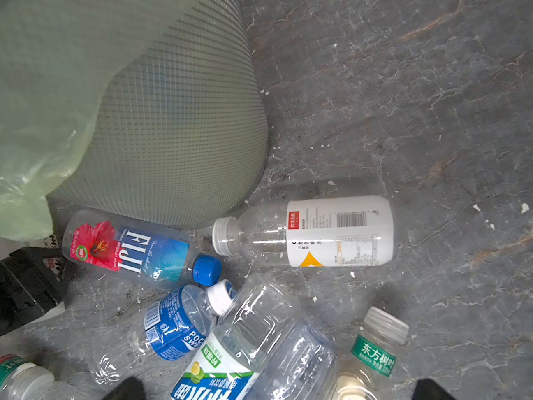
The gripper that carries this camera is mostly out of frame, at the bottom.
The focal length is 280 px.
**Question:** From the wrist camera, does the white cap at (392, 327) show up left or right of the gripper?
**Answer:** Right

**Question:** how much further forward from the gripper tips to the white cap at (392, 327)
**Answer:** 0.137 metres

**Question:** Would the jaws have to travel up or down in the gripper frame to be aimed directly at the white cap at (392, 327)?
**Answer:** Down

